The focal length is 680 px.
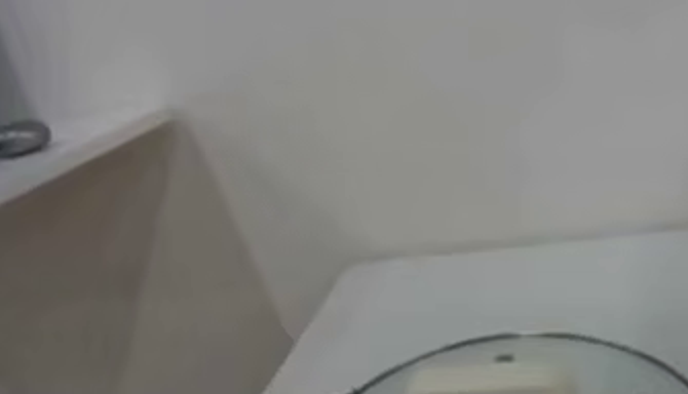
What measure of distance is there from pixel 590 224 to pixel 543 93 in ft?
0.477

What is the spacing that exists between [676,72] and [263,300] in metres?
0.538

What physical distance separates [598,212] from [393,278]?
0.224 m

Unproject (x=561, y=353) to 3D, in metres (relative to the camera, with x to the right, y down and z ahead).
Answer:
(0.167, 0.121, 0.495)

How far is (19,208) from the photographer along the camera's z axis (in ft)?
3.023

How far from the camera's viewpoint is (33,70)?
2.751 feet

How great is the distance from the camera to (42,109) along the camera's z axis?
85.3 cm

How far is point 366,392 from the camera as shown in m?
0.523

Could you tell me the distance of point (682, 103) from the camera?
23.75 inches

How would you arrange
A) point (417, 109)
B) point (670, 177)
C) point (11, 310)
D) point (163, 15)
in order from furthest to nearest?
point (11, 310)
point (163, 15)
point (417, 109)
point (670, 177)

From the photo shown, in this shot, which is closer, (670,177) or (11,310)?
(670,177)

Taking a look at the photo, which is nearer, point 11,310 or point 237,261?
point 237,261

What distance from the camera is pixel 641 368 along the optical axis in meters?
0.452

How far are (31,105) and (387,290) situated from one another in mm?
472

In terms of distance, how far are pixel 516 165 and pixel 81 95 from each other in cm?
49.4

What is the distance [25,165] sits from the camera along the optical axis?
641 millimetres

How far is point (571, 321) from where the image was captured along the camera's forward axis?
0.537 m

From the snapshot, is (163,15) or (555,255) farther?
(163,15)

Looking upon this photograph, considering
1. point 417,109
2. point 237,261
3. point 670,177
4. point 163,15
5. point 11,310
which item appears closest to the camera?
point 670,177

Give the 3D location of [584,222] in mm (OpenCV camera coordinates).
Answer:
(250, 26, 673)

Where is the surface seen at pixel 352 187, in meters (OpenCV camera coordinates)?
(0.012, -0.009, 0.754)

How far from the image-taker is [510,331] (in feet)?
1.795

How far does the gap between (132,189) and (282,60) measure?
0.258 meters
